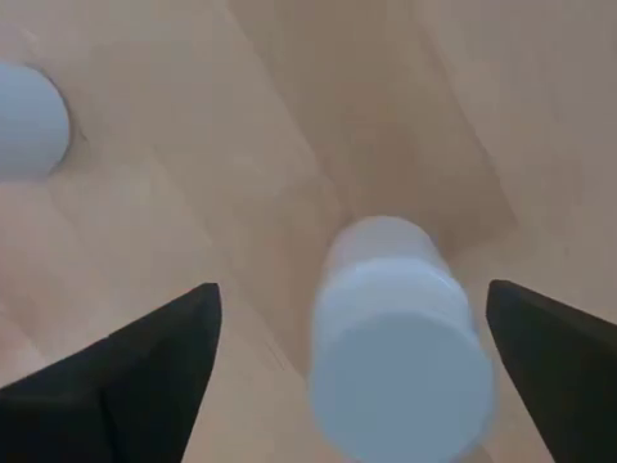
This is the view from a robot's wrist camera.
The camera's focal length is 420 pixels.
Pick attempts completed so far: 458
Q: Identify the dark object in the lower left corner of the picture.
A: It is one of the gripper's black fingers.
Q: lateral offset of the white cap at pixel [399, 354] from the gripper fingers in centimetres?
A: From here, 0.5cm right.
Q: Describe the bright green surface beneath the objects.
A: It's light brown, not green.
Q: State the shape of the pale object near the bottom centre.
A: Cylindrical with a round end
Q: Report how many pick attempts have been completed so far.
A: 458 pick attempts have been completed so far.
